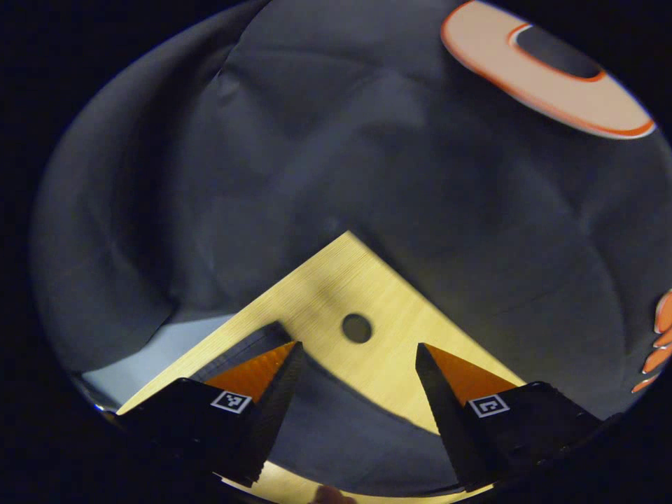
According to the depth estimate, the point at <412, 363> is 34 cm from the camera.
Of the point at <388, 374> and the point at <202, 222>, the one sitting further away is the point at <202, 222>.
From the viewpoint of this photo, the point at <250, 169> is 44 cm away.
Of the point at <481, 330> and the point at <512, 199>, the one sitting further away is the point at <481, 330>.
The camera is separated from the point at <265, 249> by 60 cm.
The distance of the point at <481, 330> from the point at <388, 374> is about 24 cm.
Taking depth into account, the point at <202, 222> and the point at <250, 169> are 24 cm apart.
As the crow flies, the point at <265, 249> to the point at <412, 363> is 48 cm.
